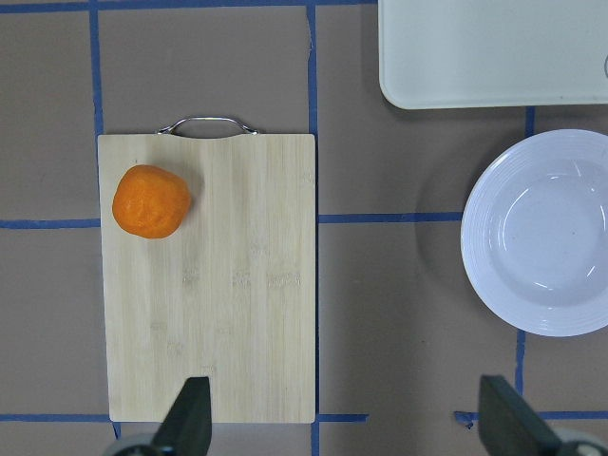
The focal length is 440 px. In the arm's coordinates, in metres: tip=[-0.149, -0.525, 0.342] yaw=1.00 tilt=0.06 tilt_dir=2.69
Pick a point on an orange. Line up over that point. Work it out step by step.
Orange: pixel (152, 201)
Spot straight below the gripper: (322, 263)
Error right in the image ≈ -0.164 m
Error up in the image ≈ 0.074 m
Image right, in the arm's axes = (cos(yaw), sin(yaw)) = (cos(1.00), sin(1.00)) = (0.540, 0.841)
Image up, in the arm's axes = (-sin(yaw), cos(yaw)) = (-0.841, 0.540)
Move = error right × image right + error up × image up = -0.164 × (0.540, 0.841) + 0.074 × (-0.841, 0.540) = (-0.151, -0.098) m
New position = tip + move = (-0.149, -0.525) + (-0.151, -0.098) = (-0.300, -0.623) m
Length of the move = √((-0.151)² + (-0.098)²) = 0.180 m
Lined up before the move (within 0.02 m)? 0.180 ≥ 0.02, so no
